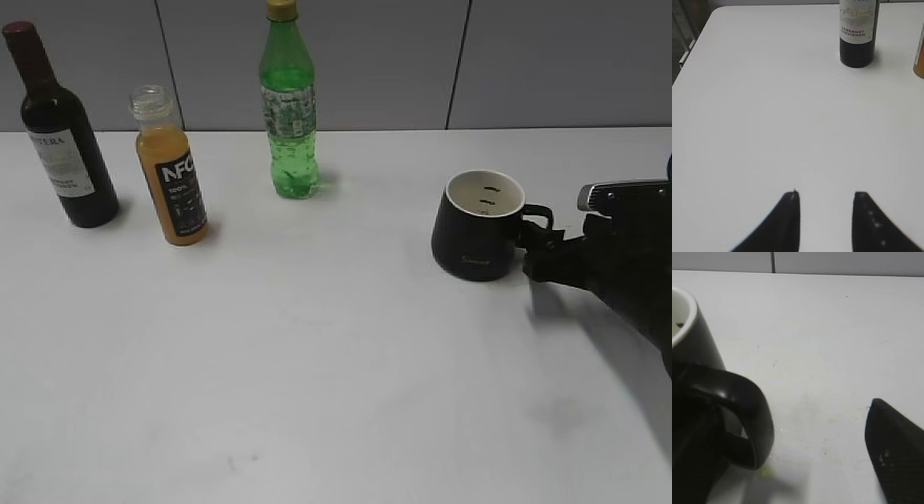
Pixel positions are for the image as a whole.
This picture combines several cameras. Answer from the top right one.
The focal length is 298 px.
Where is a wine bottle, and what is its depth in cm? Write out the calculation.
Location: (858, 31)
Edges: (839, 32), (875, 32)
Span in pixels = 875 - 839 = 36 px
Physical span ≈ 5.9 cm
Distance from the camera = focal length · physical span / span in pixels = 298 · 5.9 / 36 = 48.8 cm
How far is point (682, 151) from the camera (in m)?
0.444
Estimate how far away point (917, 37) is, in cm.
57.6
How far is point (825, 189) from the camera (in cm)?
38.5
